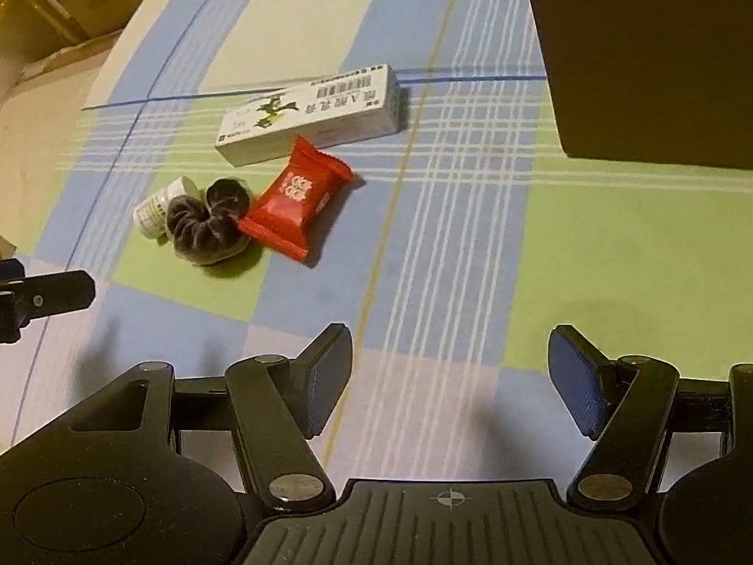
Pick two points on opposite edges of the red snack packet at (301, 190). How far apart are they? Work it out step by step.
Physical size ≈ 6.3 cm
Endpoints: (268, 246), (324, 153)
Size in the image = √((324 - 268)² + (246 - 153)²) = 109 px
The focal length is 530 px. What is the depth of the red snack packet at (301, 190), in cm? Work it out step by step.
Distance = focal length × physical size / size in the image = 530 × 6.3 / 109 = 30.6 cm
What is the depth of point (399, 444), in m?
0.230
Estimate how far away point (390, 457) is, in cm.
22.8
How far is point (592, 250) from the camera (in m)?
0.253
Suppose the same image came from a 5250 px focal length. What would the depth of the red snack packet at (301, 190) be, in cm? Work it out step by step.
Distance = focal length × physical size / size in the image = 5250 × 6.3 / 109 = 303.4 cm
